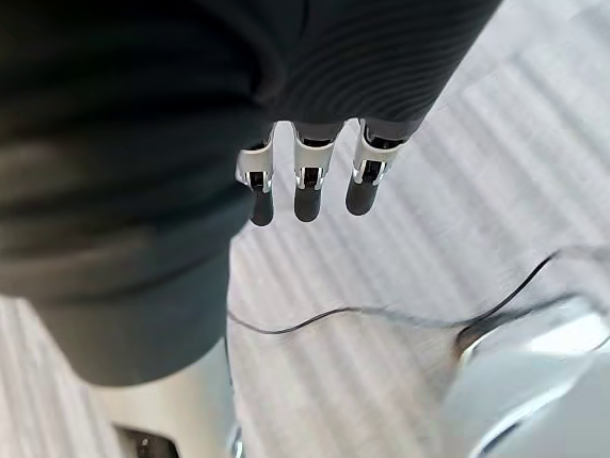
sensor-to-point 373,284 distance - 559 millimetres
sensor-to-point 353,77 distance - 74 millimetres
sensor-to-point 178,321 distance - 60 millimetres
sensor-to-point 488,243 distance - 509 millimetres
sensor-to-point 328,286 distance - 584 millimetres
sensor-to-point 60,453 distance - 766 millimetres
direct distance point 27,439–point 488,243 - 1230 millimetres
